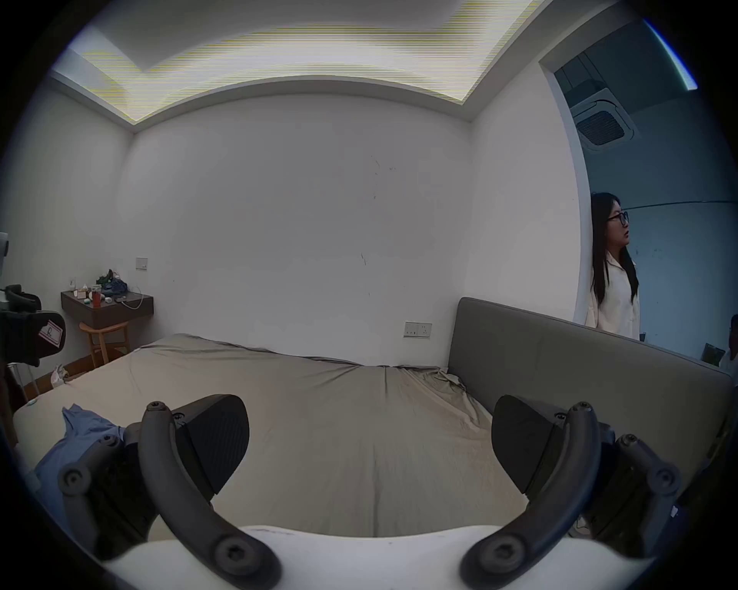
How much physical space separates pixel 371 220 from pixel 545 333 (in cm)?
107.2

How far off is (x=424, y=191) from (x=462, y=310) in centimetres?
78.7

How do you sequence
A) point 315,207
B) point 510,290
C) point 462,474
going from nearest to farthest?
point 462,474 < point 510,290 < point 315,207

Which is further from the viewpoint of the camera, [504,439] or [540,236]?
[540,236]

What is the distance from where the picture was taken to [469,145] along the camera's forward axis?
4.117 ft

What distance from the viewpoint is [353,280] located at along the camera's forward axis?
1292 mm

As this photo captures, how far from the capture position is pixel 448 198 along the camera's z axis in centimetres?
128.8

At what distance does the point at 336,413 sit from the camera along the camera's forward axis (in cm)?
79.6

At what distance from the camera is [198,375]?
0.803 m

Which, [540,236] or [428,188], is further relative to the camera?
[428,188]

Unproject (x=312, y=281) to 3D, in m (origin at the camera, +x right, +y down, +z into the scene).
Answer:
(-0.335, -0.083, 1.268)

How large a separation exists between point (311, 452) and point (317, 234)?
110.2 cm

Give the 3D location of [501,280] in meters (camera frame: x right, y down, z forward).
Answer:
(0.691, -0.077, 1.010)

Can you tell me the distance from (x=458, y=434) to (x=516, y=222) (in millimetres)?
1004

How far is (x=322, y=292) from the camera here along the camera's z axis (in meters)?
1.282

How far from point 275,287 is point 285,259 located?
180 millimetres

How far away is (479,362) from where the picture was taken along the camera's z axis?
1.012 metres

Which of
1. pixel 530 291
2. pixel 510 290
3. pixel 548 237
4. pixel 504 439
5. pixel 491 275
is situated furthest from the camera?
pixel 491 275

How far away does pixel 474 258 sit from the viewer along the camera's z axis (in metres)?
1.290

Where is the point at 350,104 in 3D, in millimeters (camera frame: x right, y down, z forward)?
(-127, -1338, 1145)

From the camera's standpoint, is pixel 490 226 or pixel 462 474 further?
pixel 490 226

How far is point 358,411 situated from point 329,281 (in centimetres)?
74.9

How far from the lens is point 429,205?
1.283m
